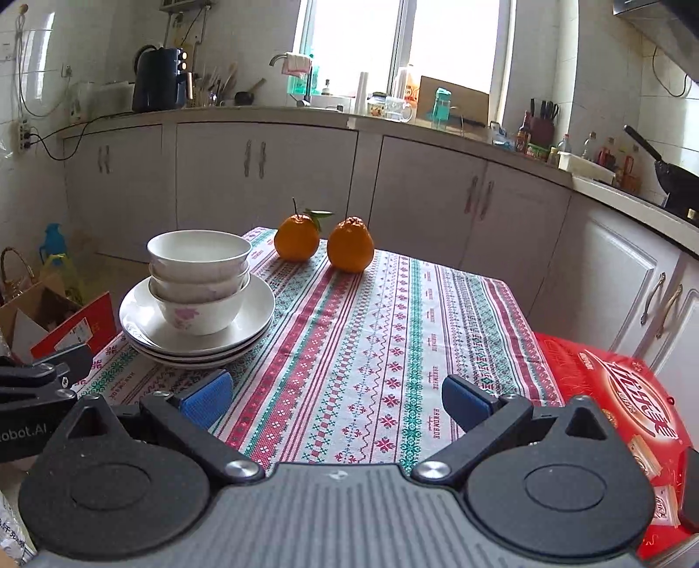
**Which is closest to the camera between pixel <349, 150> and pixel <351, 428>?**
pixel <351, 428>

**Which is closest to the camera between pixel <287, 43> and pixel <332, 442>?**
pixel <332, 442>

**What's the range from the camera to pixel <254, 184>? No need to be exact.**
about 117 cm

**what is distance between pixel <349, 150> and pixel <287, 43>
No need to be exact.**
about 85 cm

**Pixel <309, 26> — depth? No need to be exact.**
about 126 cm

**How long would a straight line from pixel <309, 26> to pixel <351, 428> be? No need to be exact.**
about 184 cm

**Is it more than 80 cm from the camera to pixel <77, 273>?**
yes

